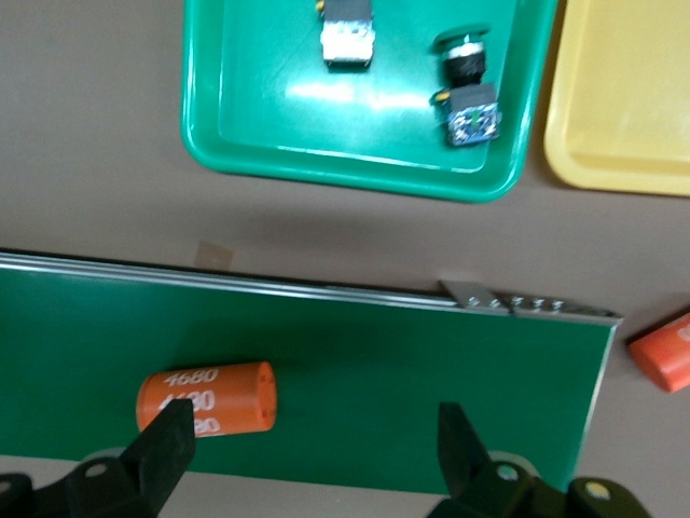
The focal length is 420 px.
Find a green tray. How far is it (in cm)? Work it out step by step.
Pixel: (266, 112)
Edges: (182, 100), (535, 100)
Apparent size = 535 - 182 = 353 px
Physical size: about 25.1 cm
Depth = focal length * physical size / apparent size = 420 * 25.1 / 353 = 29.9 cm
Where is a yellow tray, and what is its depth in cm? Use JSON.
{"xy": [619, 110], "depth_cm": 31.6}
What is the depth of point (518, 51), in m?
0.300
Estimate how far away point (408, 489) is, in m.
0.315
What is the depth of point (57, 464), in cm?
39.0
